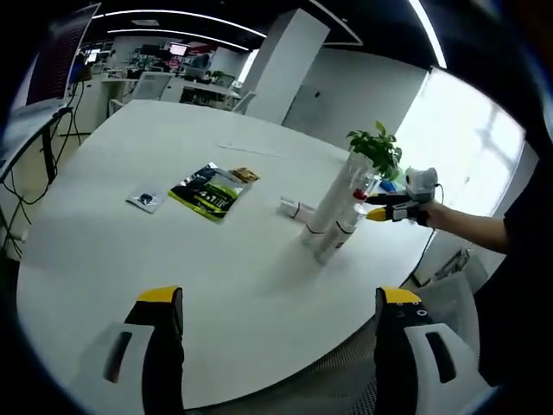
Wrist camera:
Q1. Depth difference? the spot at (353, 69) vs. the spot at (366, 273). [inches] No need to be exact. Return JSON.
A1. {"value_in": 81}

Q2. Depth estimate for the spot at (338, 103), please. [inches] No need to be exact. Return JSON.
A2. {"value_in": 108}

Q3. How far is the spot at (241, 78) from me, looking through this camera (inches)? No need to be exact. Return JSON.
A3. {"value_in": 198}

